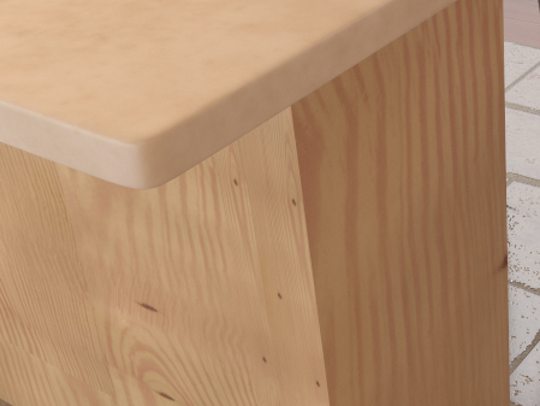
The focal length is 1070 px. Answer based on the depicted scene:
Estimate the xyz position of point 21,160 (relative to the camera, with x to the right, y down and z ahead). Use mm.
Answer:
(-424, -74, 1903)

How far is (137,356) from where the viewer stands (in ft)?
6.45

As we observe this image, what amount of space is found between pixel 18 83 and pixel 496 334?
142 centimetres

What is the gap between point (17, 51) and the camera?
864mm

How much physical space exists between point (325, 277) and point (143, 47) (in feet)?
2.47

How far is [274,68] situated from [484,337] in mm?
1329

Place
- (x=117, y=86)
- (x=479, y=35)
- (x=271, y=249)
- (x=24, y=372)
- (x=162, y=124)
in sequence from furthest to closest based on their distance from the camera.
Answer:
(x=24, y=372) > (x=479, y=35) > (x=271, y=249) > (x=117, y=86) > (x=162, y=124)

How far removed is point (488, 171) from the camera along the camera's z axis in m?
1.84

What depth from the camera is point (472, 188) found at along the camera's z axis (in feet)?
5.93

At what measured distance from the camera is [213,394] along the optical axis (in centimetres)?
185

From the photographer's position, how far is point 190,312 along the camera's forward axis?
178 cm

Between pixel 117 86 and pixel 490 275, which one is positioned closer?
pixel 117 86

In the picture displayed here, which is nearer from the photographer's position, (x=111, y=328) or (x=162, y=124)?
(x=162, y=124)

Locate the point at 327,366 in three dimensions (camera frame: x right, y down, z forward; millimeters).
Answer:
(87, 244, 1605)

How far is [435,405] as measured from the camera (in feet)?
6.30

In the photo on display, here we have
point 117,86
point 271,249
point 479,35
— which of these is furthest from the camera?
point 479,35

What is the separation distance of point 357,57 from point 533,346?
65.1 inches

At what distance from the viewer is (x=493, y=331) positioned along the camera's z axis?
203 cm

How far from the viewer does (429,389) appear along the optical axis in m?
1.88

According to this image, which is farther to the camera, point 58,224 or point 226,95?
point 58,224

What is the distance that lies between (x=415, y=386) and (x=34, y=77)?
1.18m

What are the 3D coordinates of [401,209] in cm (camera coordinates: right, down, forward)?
(20, 1, 165)

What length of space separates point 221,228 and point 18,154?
48 centimetres
